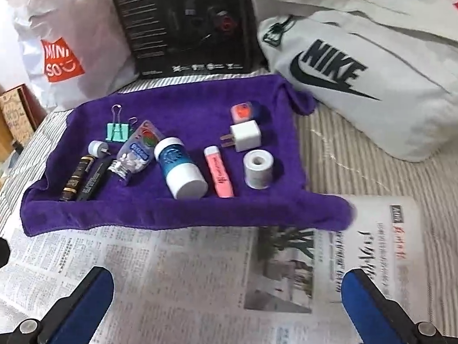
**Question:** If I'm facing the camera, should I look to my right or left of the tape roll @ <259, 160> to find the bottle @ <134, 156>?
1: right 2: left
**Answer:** 1

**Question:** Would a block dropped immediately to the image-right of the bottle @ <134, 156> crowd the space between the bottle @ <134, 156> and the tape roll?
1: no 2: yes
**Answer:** 2

